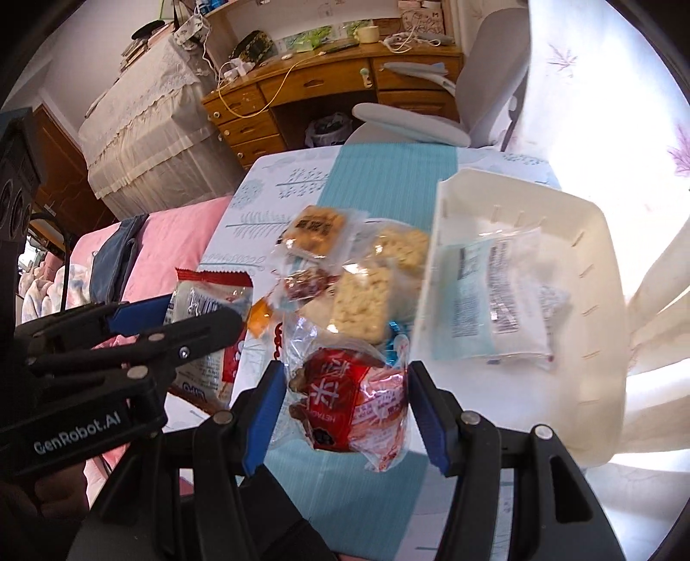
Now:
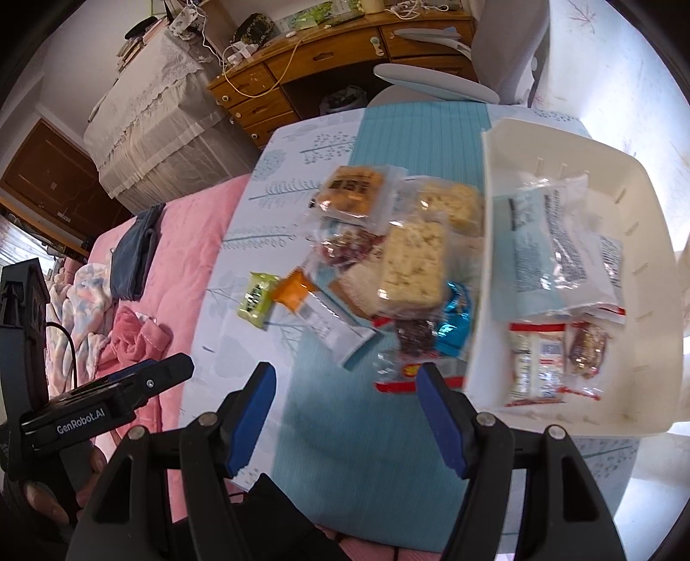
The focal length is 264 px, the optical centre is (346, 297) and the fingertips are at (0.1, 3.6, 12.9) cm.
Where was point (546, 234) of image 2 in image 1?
[485, 285]
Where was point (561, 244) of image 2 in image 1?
[498, 296]
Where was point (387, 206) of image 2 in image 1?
[345, 248]
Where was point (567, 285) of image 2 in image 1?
[499, 333]
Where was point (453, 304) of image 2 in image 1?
[393, 342]
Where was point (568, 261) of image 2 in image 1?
[503, 312]
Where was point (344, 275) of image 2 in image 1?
[302, 309]
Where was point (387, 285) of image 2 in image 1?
[336, 322]
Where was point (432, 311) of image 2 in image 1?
[374, 347]
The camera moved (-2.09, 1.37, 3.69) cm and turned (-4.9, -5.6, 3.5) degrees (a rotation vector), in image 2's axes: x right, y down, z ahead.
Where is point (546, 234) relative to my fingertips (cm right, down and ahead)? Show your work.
Match in image 1: (485, 285)
Lens distortion: too large to triangulate
Depth by eye ≈ 18.6 cm
Right of the camera ≈ 18.4 cm
Down from the camera ≈ -5.8 cm
Offset = (right, down, depth) - fingertips = (18.4, -5.8, 18.6) - (0.1, 3.6, 12.9) = (18.3, -9.4, 5.7) cm
Would the fingertips close on that exact spot? no
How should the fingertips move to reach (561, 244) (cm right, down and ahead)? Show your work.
Match in image 1: (498, 296)
Lens distortion: too large to triangulate
Depth by eye ≈ 17.6 cm
Right of the camera ≈ 19.4 cm
Down from the camera ≈ -4.7 cm
Offset = (right, down, depth) - fingertips = (19.4, -4.7, 17.6) - (0.1, 3.6, 12.9) = (19.3, -8.3, 4.7) cm
Would the fingertips close on that exact spot? no
